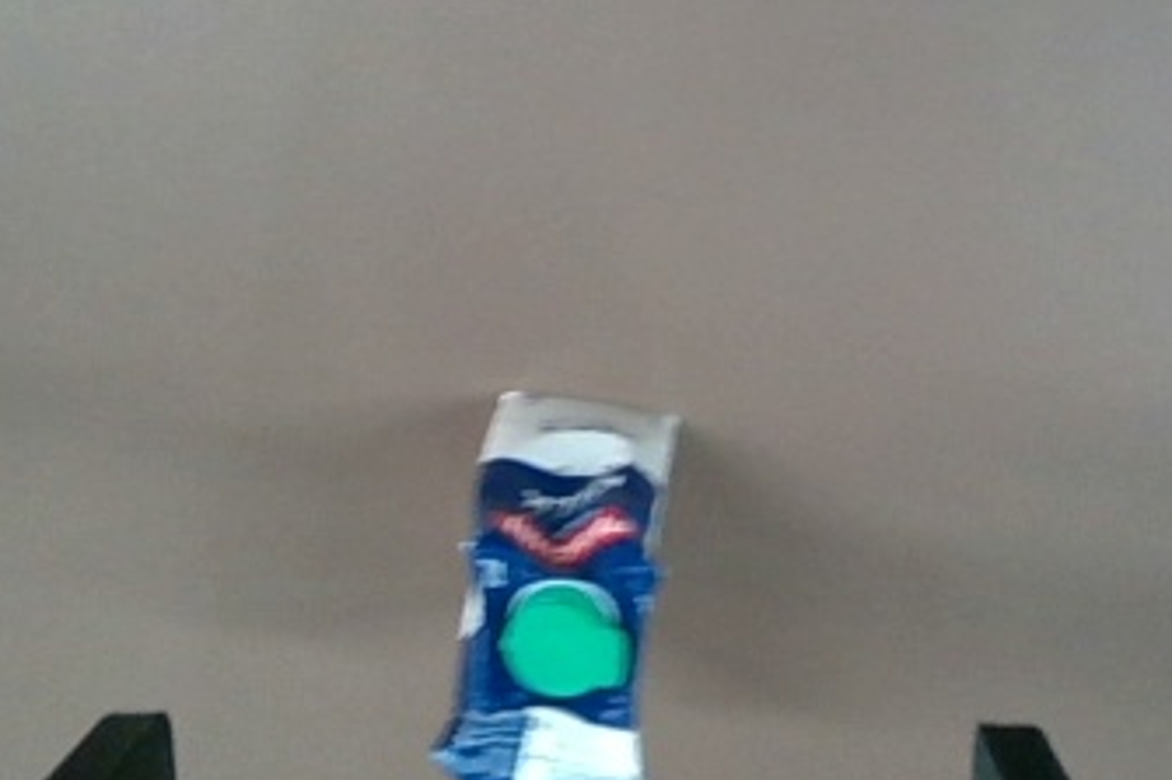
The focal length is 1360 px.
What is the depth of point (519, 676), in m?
0.404
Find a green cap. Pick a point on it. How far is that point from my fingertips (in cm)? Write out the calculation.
Where the fingertips would meet: pixel (587, 757), depth: about 16.4 cm
Green cap: pixel (565, 641), depth: about 40.0 cm
Forward = object depth - fingertip depth = 40.0 - 16.4 = 23.6 cm
Right of the fingertips: about -2.2 cm
Down from the fingertips: about 5.2 cm
Total distance = sqrt(forward^2 + right^2 + down^2) = sqrt(23.6^2 + (-2.2)^2 + 5.2^2) = 24.3 cm
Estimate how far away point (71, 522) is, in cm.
58.8
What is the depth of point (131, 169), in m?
0.567
